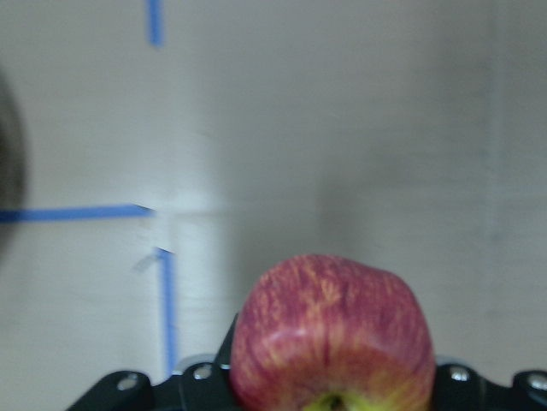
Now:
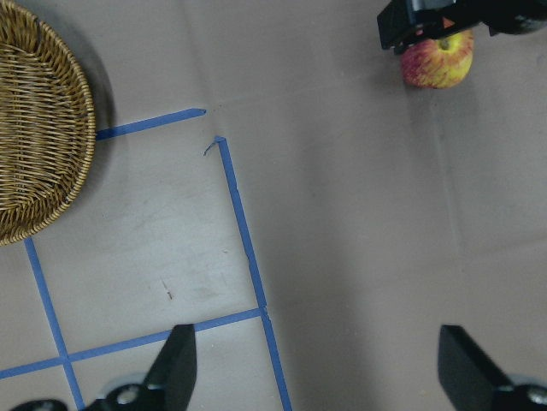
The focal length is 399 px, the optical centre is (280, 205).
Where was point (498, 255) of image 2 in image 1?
out of view
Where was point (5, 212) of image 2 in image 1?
out of view
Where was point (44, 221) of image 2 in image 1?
out of view
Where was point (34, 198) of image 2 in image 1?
out of view
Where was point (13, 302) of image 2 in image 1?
out of view
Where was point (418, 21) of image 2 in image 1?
moved
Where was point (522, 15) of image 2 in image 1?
moved
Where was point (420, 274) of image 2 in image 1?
out of view
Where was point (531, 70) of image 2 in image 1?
out of view
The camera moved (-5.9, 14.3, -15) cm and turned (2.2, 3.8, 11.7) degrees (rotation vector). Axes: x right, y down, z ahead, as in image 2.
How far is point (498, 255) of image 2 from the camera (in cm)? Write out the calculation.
Match in image 1: out of view, so can't triangulate
Depth by eye ≈ 47.2 cm
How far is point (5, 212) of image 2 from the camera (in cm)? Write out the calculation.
Match in image 1: out of view, so can't triangulate
Depth by eye ≈ 42.4 cm
